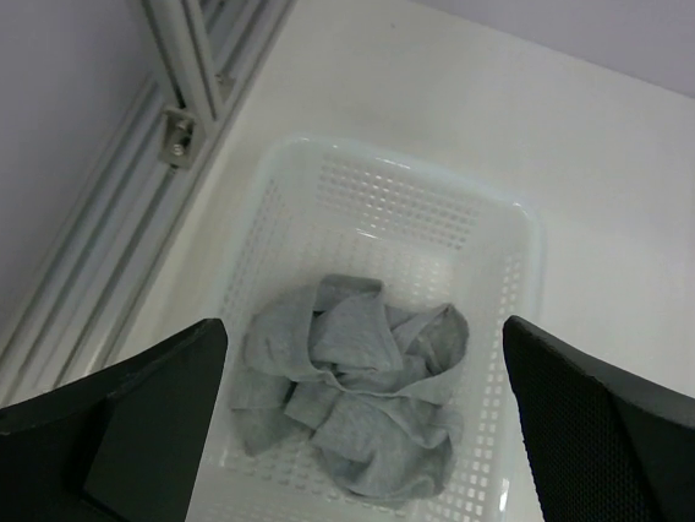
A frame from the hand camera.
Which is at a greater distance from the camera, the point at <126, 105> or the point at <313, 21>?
the point at <313, 21>
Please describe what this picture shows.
The picture shows a crumpled grey cloth lying in a white perforated plastic basket on a white surface, with two black gripper fingers in the foreground and a metal frame to the left.
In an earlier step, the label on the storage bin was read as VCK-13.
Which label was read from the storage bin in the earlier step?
The label read from the storage bin was VCK-13.
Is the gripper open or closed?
It is open.
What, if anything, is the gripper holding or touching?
Nothing appears to be held.
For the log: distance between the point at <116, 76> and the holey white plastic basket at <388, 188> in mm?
303 mm
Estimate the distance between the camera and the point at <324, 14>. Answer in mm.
622 mm
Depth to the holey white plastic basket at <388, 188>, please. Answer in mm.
462 mm
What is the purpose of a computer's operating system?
An operating system manages a computer's hardware and provides services that allow other programs to run.
